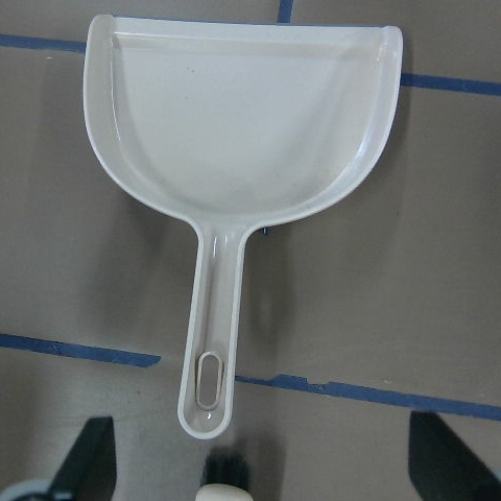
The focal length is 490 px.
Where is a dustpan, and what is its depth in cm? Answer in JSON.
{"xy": [239, 129], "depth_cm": 37.8}
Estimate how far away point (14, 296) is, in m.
0.383
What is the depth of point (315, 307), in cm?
36.5
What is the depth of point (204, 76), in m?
0.383
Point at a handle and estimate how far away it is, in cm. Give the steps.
Pixel: (207, 380)
Endpoints: (202, 437), (222, 226)
Apparent span = √((222 - 202)² + (437 - 226)²) = 212 px
Real span ≈ 12.8 cm
Depth = focal length · real span / apparent span = 490 · 12.8 / 212 = 29.6 cm
